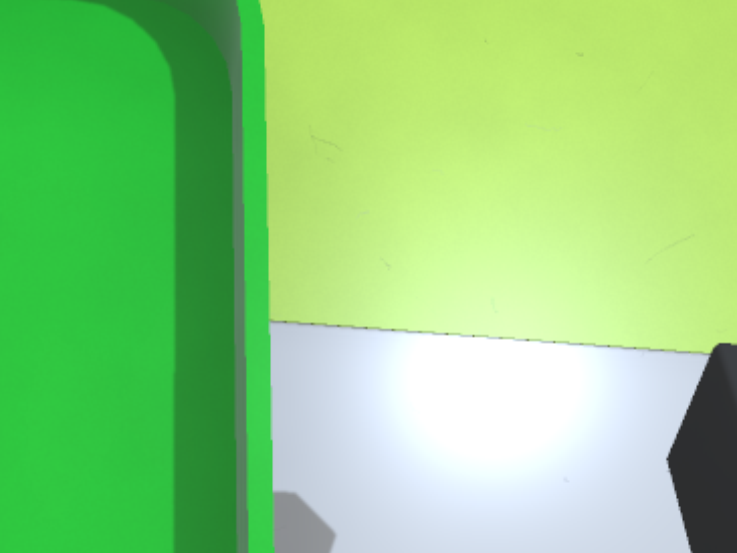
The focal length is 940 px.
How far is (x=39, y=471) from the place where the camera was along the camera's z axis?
189 mm

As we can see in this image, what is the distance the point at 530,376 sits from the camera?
218mm

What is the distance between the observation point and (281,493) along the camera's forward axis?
20.2 centimetres

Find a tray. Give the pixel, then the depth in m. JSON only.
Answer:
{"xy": [9, 303], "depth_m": 0.194}

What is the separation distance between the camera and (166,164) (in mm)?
207

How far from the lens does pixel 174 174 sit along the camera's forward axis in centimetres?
20.7

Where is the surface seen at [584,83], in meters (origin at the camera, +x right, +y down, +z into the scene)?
(0.055, -0.049, 0.236)

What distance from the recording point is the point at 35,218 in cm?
19.9

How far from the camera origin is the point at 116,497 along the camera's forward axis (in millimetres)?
191

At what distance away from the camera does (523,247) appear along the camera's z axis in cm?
22.3

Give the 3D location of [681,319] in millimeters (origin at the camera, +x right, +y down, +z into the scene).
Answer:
(76, 11, 227)
